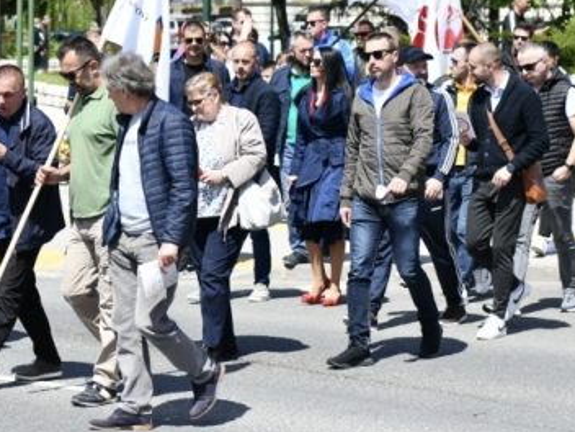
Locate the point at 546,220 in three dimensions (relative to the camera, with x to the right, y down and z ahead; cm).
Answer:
(177, 3, 1365)

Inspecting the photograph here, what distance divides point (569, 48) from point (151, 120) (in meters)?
14.1

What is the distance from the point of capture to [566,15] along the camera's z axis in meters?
32.4

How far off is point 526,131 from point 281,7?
37691 millimetres

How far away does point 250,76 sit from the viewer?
552 inches

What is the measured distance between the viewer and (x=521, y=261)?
12.7 metres

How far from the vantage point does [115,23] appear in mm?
12109

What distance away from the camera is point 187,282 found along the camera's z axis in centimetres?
1493

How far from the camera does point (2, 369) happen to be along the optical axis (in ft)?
35.7

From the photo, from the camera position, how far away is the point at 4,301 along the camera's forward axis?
10.2 m

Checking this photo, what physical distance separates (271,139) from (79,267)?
13.8ft

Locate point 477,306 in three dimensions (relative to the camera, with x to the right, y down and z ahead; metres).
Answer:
(1.31, 0.62, 13.73)

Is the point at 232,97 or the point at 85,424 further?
the point at 232,97

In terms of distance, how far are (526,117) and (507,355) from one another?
5.00ft

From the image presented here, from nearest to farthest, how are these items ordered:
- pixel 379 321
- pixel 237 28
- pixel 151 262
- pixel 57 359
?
pixel 151 262 < pixel 57 359 < pixel 379 321 < pixel 237 28

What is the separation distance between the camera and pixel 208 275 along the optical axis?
10.9 metres

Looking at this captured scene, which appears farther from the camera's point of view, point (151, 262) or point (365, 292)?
point (365, 292)

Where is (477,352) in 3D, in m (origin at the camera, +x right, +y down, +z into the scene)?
(1.12, 0.80, 11.77)

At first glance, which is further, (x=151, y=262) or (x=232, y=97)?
(x=232, y=97)

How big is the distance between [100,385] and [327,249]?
4.31 meters

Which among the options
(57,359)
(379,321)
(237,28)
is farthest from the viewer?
(237,28)

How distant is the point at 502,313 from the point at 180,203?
3834 millimetres

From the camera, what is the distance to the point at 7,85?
33.2 feet
